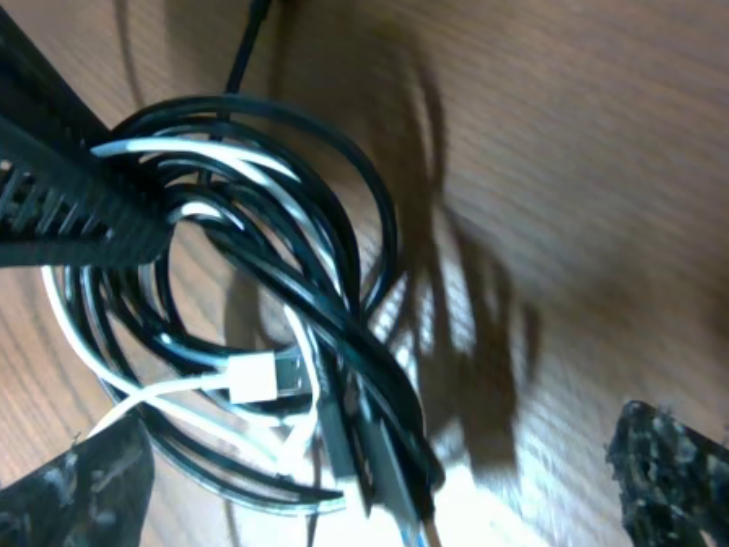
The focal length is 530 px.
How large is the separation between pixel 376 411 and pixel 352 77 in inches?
4.11

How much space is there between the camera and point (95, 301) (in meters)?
0.15

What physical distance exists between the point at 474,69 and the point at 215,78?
98mm

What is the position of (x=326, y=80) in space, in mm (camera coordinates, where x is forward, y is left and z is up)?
(172, 12, 63)

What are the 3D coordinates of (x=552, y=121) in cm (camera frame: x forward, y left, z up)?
(13.9, -5.0, 4.0)

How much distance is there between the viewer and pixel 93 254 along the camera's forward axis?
134mm

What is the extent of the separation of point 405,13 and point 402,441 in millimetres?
123

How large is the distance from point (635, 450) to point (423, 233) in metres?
0.09

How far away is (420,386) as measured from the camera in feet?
0.51

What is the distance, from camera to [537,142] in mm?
140

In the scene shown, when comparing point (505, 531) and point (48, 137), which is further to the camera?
point (505, 531)

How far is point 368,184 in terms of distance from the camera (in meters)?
0.15

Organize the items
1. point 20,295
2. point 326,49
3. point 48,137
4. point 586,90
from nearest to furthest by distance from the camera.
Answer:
point 48,137, point 586,90, point 326,49, point 20,295

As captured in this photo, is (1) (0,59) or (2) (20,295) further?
(2) (20,295)

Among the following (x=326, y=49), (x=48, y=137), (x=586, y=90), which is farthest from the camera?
(x=326, y=49)

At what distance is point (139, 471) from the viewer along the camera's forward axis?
91mm

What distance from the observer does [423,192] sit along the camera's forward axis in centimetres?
15.6

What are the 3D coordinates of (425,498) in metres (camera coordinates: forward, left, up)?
(0.122, -0.014, -0.052)

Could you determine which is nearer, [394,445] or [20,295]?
[394,445]

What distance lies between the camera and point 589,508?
0.439 ft

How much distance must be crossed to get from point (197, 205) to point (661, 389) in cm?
12.2

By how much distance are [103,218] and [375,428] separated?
0.08 metres

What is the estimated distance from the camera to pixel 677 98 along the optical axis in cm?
12.5
